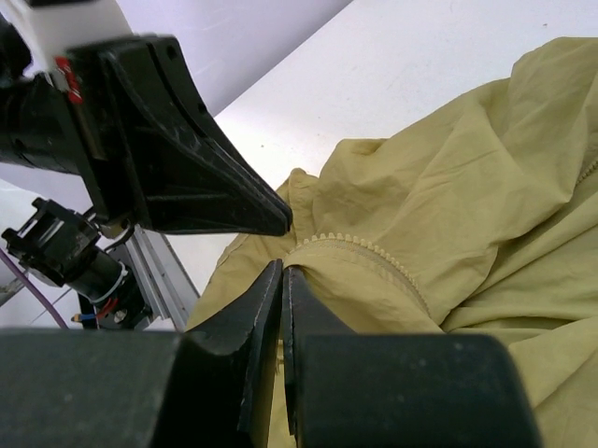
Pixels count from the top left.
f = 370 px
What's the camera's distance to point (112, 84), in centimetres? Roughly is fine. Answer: That's 17 centimetres.
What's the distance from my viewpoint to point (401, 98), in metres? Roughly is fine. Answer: It's 0.49 metres away.
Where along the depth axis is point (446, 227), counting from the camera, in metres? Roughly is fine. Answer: Somewhere near 0.28 metres.
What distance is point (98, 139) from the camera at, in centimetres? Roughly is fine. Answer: 18 centimetres from the camera.
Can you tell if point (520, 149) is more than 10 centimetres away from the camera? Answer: Yes
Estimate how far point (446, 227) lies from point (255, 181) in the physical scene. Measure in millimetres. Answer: About 156 millimetres.
